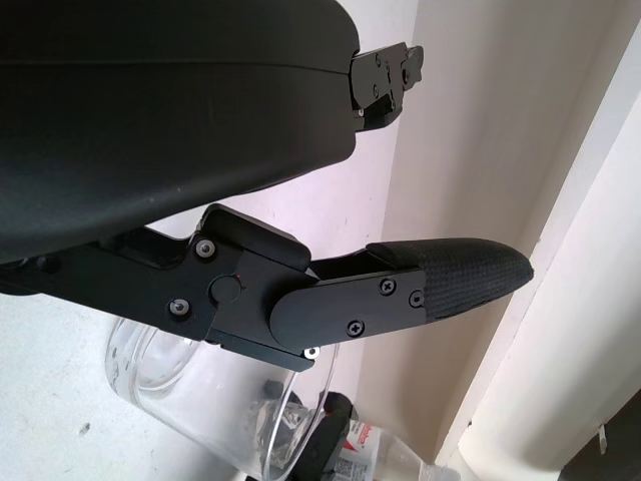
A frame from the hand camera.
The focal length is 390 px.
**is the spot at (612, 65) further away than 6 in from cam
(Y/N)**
Y

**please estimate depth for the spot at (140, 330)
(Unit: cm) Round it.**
Close to 19 cm.

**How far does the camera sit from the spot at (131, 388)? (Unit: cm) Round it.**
About 18 cm.

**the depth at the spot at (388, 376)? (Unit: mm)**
That's 812 mm.

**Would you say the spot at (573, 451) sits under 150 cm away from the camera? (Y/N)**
Y

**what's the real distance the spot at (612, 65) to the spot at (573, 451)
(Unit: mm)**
It's about 664 mm.

